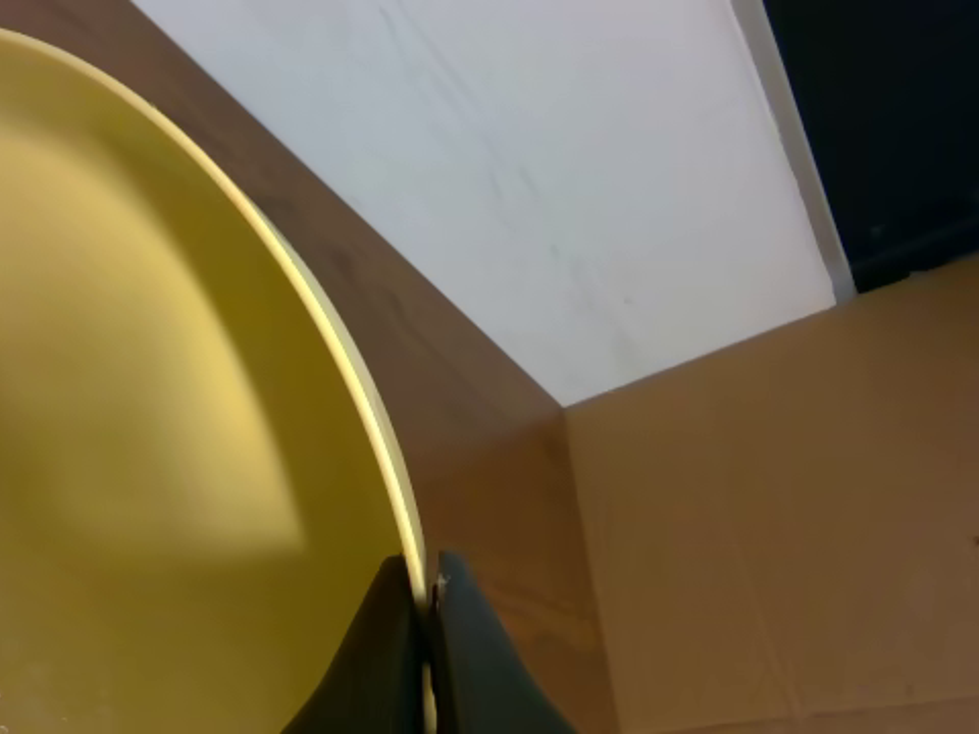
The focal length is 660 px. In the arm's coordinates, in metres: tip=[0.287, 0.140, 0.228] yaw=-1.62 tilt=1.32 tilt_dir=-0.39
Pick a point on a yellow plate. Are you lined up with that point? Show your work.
Yellow plate: at (25, 406)
Spot straight below the gripper: (92, 695)
Offset right in the image ≈ -0.039 m
Offset up in the image ≈ 0.043 m
Image right, in the arm's axes = (cos(yaw), sin(yaw)) = (cos(-1.62), sin(-1.62)) = (-0.049, -0.999)
Image up, in the arm's axes = (-sin(yaw), cos(yaw)) = (0.999, -0.049)
Move = offset right × image right + offset up × image up = -0.039 × (-0.049, -0.999) + 0.043 × (0.999, -0.049) = (0.045, 0.037) m
Target = tip + move = (0.287, 0.140) + (0.045, 0.037) = (0.332, 0.177) m
Distance to move = √(0.045² + 0.037²) = 0.058 m
Lined up (within 0.02 m)? 0.058 ≥ 0.02, so no
